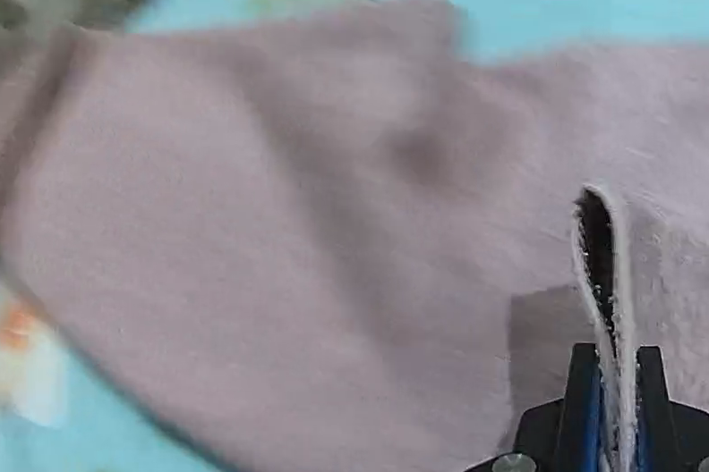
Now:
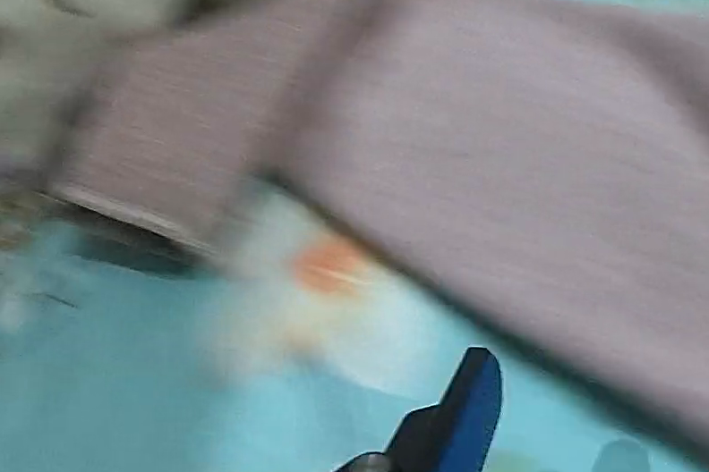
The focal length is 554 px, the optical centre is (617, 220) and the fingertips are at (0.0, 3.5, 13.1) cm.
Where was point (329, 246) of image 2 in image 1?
[16, 308]
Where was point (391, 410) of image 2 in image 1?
[44, 438]
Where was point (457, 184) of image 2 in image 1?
[76, 238]
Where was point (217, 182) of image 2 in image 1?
out of view
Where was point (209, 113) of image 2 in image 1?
out of view
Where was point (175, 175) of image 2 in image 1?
out of view
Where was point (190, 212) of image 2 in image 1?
out of view
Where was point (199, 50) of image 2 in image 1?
out of view
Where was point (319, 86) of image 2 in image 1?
[11, 167]
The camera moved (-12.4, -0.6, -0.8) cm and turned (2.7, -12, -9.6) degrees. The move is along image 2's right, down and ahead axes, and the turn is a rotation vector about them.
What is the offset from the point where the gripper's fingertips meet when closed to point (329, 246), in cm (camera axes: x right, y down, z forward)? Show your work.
Match in image 1: (16, 308)
Lens distortion: too large to triangulate
Estimated depth ≈ 17.9 cm
Right of the camera ≈ -10.3 cm
Down from the camera ≈ 0.9 cm
Offset = (right, down, depth) - fingertips = (-10.3, 0.9, 17.9) - (0.0, 3.5, 13.1) = (-10.3, -2.6, 4.8) cm
Between the fingers? no
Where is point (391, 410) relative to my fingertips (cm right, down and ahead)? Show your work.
Match in image 1: (44, 438)
Lens distortion: too large to triangulate
Estimated depth ≈ 15.1 cm
Right of the camera ≈ -6.8 cm
Down from the camera ≈ 5.8 cm
Offset = (right, down, depth) - fingertips = (-6.8, 5.8, 15.1) - (0.0, 3.5, 13.1) = (-6.8, 2.3, 2.0) cm
Between the fingers? no
